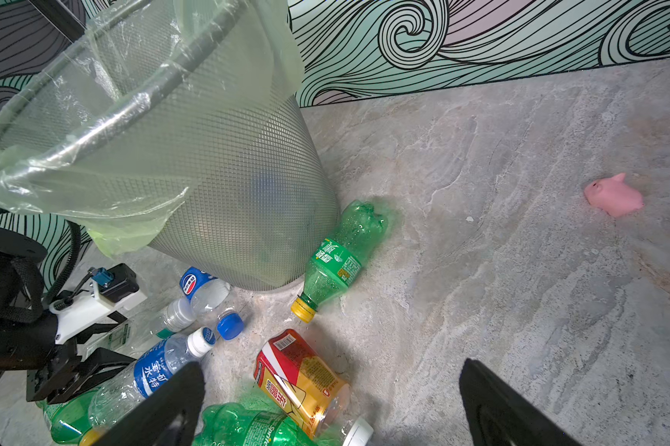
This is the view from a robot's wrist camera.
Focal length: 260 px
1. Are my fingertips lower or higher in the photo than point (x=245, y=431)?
The fingertips are higher in the photo.
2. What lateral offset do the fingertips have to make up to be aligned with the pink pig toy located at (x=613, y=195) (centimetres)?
Maybe 30.2 centimetres right.
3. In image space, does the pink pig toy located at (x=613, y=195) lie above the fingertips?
Yes.
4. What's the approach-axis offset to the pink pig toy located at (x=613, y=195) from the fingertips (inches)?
7.7 inches.
